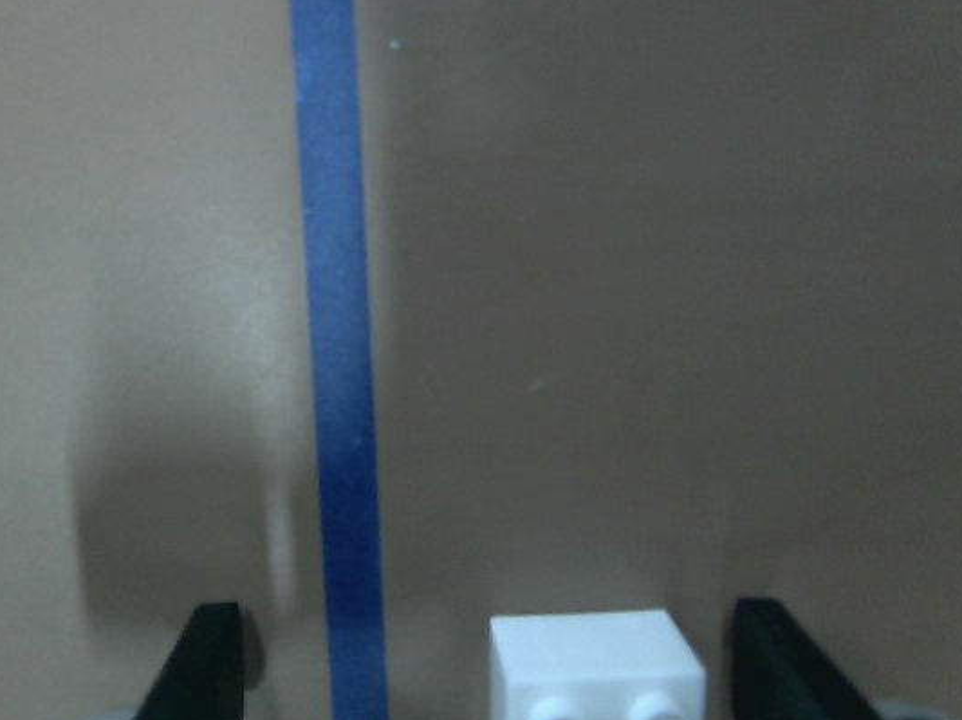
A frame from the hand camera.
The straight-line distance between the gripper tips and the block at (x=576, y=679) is 26 millimetres.
